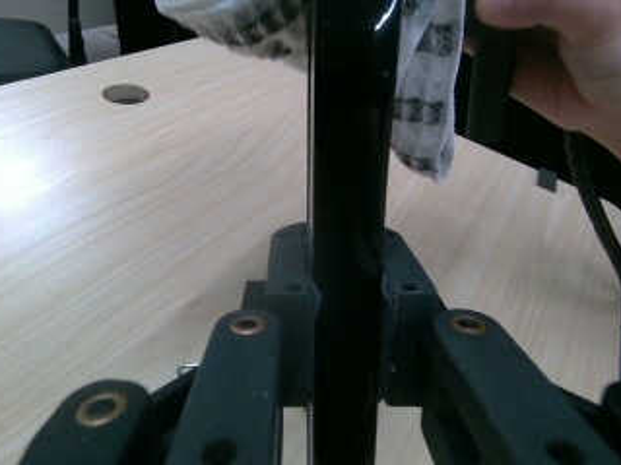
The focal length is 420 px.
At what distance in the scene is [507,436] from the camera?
4.9cm

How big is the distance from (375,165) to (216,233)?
0.865 ft

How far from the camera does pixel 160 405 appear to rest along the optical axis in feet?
0.206

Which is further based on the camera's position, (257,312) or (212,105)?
(212,105)

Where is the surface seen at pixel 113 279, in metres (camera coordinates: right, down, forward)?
(-0.132, 0.032, 0.275)

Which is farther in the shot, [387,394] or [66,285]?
[66,285]

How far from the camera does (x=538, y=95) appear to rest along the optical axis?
0.849ft

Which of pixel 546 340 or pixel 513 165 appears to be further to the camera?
pixel 513 165

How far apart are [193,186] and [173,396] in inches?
12.41

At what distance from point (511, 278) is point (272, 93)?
34.6 cm

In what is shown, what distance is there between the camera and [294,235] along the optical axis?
108 millimetres

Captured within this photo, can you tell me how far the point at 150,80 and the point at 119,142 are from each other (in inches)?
5.50

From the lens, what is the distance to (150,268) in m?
0.288

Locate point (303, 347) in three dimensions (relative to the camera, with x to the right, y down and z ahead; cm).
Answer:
(-0.1, 2.2, 7.9)

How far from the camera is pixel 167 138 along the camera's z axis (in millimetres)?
410

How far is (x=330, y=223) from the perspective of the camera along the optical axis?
80 mm

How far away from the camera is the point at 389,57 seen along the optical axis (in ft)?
0.246
